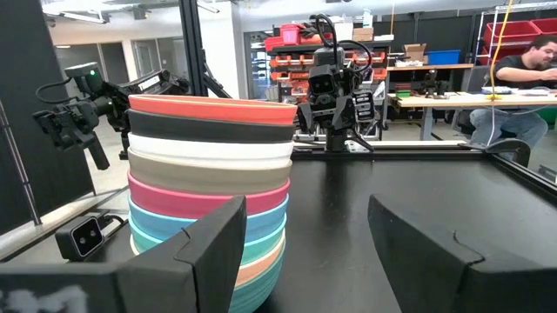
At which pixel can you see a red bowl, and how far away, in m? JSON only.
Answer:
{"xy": [213, 110], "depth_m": 0.192}

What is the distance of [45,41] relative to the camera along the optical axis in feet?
7.48

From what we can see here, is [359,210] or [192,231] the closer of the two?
[192,231]

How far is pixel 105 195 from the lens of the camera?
8.577ft

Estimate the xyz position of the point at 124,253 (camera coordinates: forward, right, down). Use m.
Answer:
(0.399, -0.224, 0.138)

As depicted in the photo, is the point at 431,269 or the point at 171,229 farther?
the point at 171,229

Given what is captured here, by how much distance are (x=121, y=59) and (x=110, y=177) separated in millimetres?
3018

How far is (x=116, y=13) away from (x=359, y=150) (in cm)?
572.5

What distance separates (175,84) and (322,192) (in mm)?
440

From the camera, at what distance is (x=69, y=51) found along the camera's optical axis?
4951mm

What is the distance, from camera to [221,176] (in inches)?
8.27

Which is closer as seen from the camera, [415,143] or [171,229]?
[171,229]

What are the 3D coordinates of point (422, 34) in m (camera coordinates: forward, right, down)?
(4.255, 2.183, -1.889)

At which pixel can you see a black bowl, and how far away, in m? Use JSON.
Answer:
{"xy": [209, 129], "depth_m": 0.201}

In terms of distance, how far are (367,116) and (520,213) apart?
295mm

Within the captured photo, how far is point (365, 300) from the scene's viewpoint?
30.0 cm

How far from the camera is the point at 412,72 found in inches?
152.22

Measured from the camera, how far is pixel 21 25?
2116 mm

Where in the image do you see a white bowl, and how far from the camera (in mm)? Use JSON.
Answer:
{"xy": [209, 149], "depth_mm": 206}

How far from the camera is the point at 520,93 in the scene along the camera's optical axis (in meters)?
2.24
